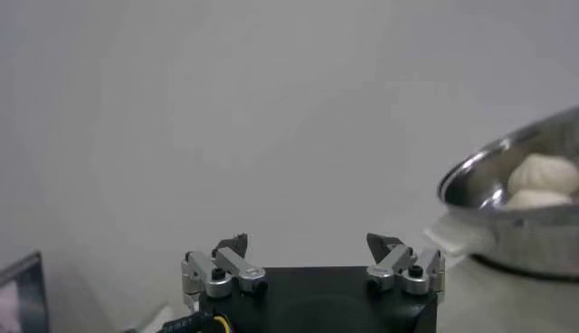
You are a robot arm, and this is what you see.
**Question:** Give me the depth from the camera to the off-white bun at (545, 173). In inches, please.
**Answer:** Roughly 14.8 inches

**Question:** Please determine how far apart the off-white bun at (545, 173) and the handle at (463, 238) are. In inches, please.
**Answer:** Roughly 6.8 inches

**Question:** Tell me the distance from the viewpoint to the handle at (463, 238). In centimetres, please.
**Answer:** Roughly 31.1 centimetres

